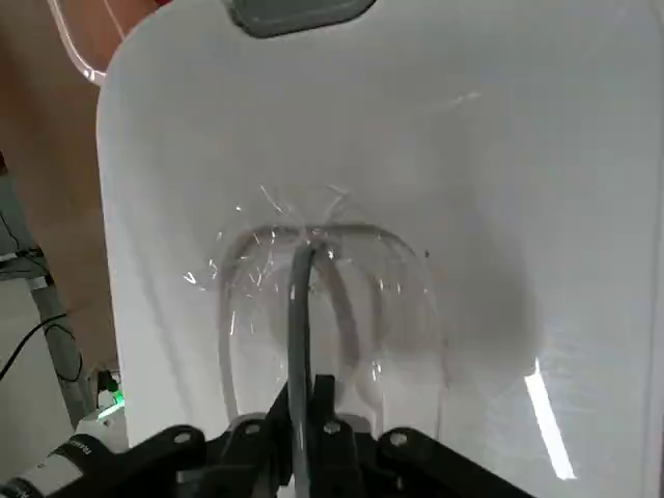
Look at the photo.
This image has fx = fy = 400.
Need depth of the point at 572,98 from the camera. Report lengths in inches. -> 6in
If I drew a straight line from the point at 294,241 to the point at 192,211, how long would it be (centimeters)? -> 6cm
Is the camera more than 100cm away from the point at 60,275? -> Nope
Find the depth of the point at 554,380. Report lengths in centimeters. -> 16cm
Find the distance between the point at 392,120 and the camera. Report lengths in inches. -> 6in
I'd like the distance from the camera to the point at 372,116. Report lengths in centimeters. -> 16cm
